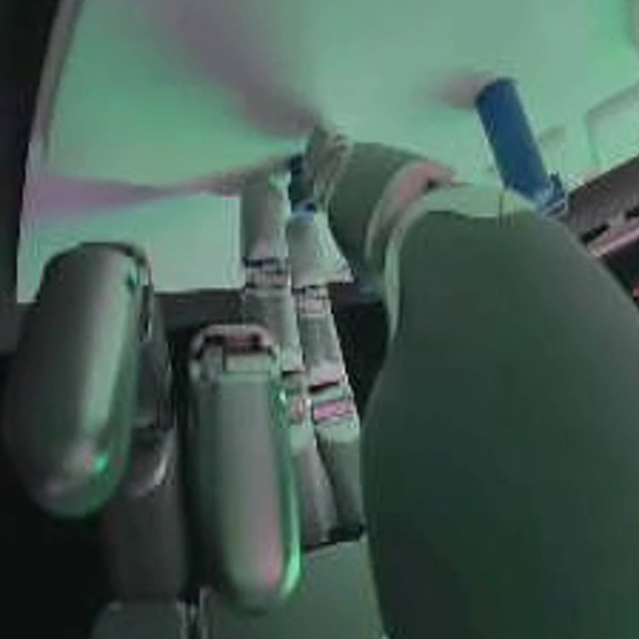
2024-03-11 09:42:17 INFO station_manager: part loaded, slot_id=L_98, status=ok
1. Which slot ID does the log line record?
The log line records the slot ID L_98.
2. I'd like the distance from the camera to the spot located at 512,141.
110mm
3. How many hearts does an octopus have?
An octopus has three hearts.
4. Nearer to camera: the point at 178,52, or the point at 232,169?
The point at 178,52
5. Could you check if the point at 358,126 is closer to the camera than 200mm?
Yes
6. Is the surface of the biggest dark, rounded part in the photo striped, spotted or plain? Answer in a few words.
plain and smooth
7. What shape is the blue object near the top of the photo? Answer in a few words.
a thin cylinder
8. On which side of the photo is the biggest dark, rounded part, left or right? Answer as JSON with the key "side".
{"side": "right"}
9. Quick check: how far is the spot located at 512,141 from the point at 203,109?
96mm
